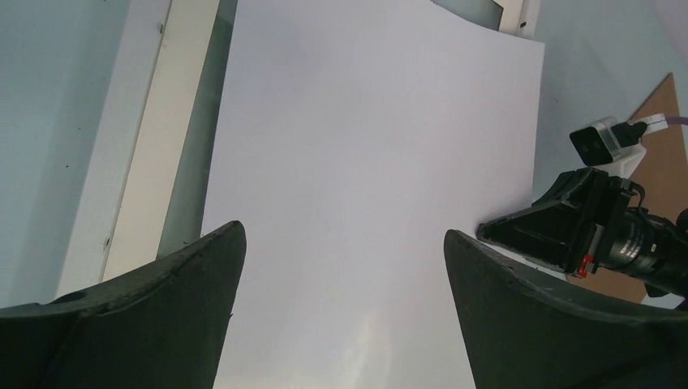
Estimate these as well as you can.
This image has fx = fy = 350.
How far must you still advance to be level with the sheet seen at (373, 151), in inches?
About 5.8 in.
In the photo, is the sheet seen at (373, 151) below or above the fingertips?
Above.
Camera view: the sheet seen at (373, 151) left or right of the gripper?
Right.
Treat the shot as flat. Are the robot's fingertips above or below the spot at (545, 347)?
Above.
